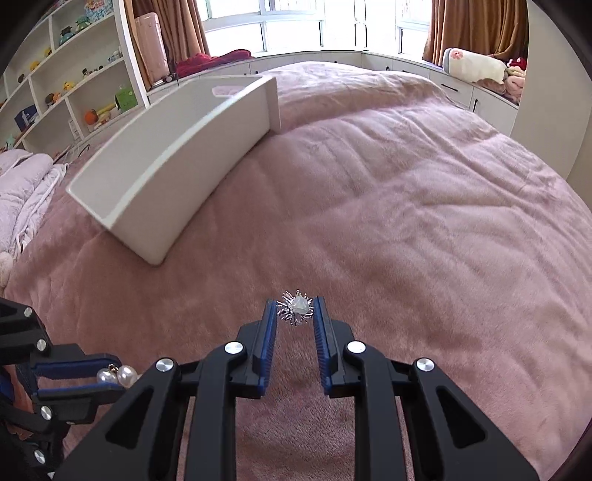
Relative to the camera, pixel <155, 180> sits at a depth of 172 mm.
Subtracting the depth of pixel <244, 433> from that of pixel <234, 303> gives 59 mm.
From pixel <187, 84> to pixel <476, 270> it is 504 mm.
Looking through the camera, pixel <325, 165> is about 274 mm away.
Pixel <185, 238> sits 237 mm from the camera.
The distance between the lens and pixel <476, 270> is 181 mm.
